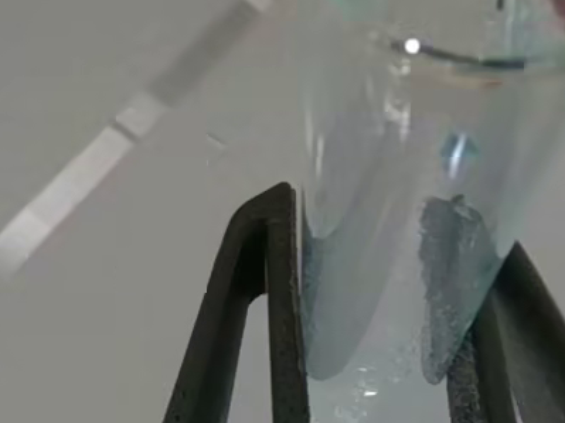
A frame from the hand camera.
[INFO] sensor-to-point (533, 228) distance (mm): 456
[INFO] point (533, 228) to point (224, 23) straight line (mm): 182
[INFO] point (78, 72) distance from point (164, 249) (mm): 89
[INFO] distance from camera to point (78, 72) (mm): 407
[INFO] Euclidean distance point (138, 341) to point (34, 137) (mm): 107
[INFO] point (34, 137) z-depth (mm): 410
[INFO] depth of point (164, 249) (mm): 429
